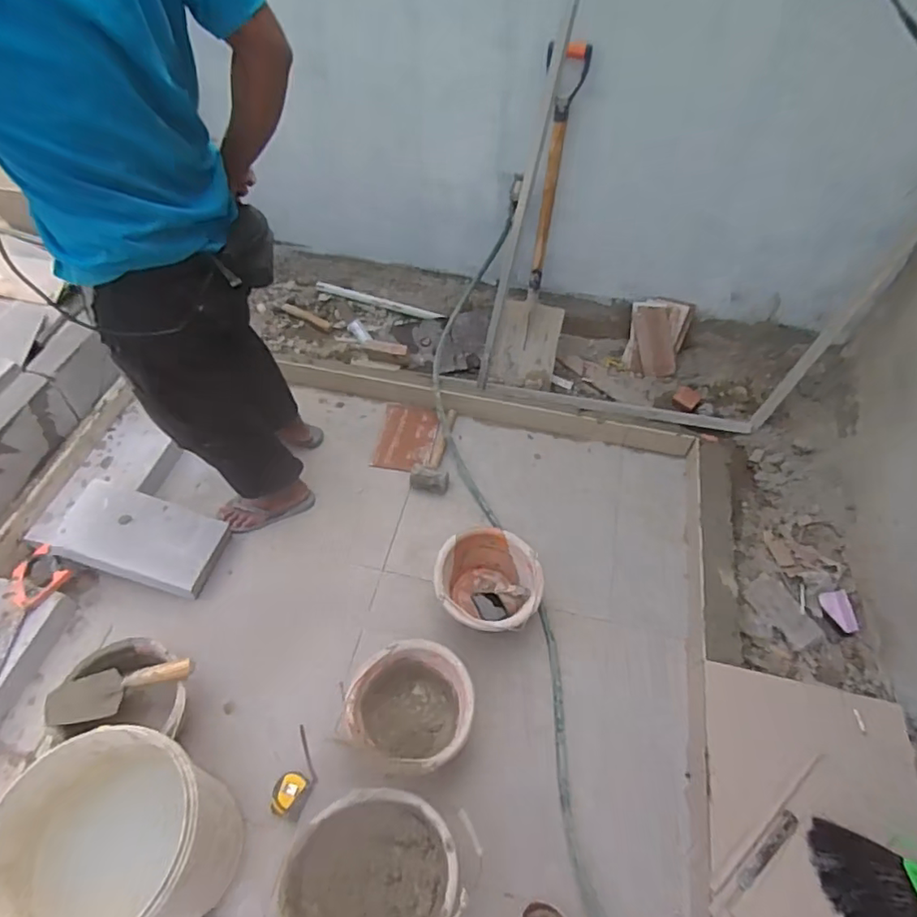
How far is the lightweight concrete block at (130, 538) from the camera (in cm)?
143.8
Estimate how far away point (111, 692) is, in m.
1.127
